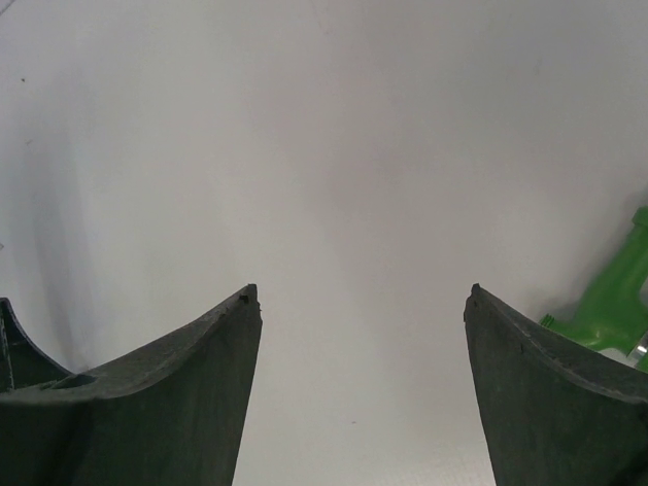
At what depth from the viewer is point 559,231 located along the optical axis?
0.818 feet

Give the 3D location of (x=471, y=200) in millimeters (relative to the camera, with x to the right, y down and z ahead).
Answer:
(95, -27, 276)

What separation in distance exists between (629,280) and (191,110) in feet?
1.169

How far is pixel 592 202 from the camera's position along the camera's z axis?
241 mm

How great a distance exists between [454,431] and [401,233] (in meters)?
0.133

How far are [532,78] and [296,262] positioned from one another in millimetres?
203

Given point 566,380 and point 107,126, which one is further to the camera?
point 107,126

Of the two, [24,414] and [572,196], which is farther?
[572,196]

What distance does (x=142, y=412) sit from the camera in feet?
0.236

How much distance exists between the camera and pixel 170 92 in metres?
0.413

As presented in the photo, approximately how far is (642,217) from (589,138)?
0.058 meters

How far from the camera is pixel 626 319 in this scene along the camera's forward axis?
0.210 m

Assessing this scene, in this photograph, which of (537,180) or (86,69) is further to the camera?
(86,69)

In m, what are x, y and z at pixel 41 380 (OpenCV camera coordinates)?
(-0.236, 0.116, 0.397)

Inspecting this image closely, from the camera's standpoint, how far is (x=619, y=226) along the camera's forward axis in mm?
234

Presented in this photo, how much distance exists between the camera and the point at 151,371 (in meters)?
0.083

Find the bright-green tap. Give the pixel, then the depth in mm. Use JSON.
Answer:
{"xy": [639, 305], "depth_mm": 212}

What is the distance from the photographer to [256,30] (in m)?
0.369
